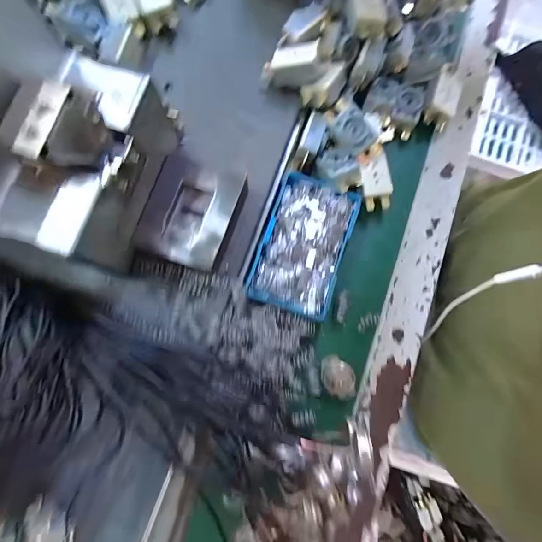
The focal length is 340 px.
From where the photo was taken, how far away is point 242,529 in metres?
0.219

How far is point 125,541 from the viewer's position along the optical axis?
0.806ft

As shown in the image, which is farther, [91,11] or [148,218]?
[91,11]

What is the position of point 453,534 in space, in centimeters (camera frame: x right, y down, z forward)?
(36.6, 52.9, 67.5)

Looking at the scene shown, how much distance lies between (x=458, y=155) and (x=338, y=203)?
0.138 metres

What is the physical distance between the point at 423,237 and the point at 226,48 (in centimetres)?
25.5

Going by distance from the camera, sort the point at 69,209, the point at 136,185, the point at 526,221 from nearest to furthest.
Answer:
the point at 69,209
the point at 136,185
the point at 526,221

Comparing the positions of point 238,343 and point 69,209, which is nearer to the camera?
point 69,209

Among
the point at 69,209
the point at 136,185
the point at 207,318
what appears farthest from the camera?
the point at 207,318

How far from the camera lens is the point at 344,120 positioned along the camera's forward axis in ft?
0.946

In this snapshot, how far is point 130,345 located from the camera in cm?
25.5

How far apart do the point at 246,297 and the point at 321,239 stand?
0.083 metres

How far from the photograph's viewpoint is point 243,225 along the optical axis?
0.280 meters

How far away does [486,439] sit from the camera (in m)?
0.263

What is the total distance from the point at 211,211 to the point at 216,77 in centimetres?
14.3

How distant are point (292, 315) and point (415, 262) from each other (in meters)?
0.126

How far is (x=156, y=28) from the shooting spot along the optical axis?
29.2 centimetres

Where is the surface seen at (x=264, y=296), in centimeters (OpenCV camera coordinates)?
(-0.6, 2.1, 28.0)

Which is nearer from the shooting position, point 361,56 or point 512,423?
point 512,423

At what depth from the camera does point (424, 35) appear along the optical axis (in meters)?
0.329

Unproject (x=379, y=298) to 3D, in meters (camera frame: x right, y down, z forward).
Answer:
(0.115, 0.029, 0.354)

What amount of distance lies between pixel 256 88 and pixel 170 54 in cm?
8.4

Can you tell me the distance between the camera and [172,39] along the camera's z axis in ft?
1.004
